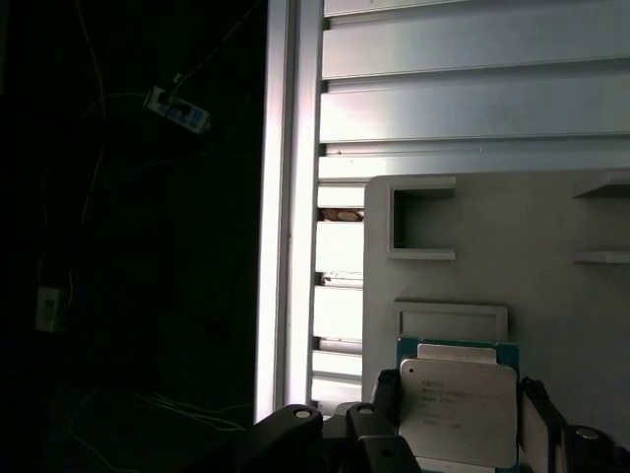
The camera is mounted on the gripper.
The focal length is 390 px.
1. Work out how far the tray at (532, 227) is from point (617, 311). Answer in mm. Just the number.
56
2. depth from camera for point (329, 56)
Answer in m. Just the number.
0.239
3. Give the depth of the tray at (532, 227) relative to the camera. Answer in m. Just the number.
0.198
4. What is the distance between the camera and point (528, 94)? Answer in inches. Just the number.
8.1
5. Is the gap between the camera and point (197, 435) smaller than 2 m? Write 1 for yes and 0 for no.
1
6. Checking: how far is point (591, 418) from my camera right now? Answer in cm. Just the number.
18.9
